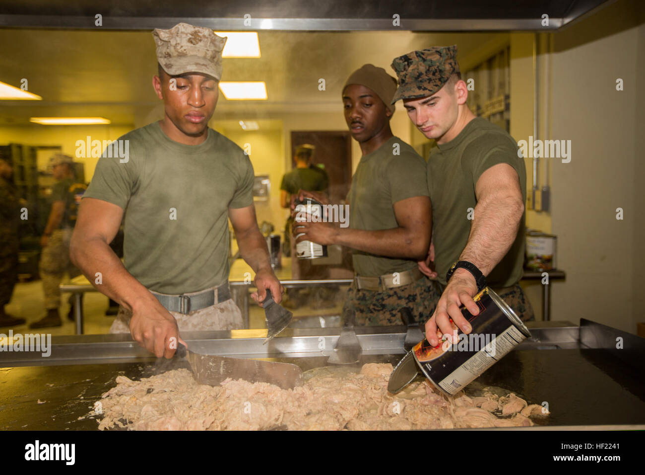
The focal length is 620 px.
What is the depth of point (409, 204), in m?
1.712
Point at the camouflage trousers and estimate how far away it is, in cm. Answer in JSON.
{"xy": [192, 319], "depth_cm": 160.3}
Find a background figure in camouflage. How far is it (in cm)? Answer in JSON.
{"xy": [381, 209], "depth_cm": 185.0}
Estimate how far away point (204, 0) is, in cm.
145.8
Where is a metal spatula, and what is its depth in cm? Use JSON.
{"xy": [240, 369], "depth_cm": 123.0}
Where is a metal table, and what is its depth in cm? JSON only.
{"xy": [245, 289], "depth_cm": 221.1}
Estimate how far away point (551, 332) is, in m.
1.453
